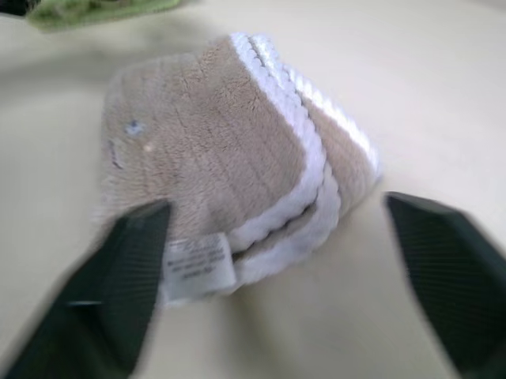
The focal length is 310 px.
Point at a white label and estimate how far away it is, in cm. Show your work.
Location: (199, 272)
Opposite edges: (191, 238), (201, 297)
Apparent span = √((201 - 191)² + (297 - 238)²) = 60 px
True span ≈ 2.2 cm
Depth = focal length × true span / apparent span = 310 × 2.2 / 60 = 11.4 cm
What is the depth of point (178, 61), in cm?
18.6
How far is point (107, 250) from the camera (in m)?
0.066
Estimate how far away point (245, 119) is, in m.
0.154
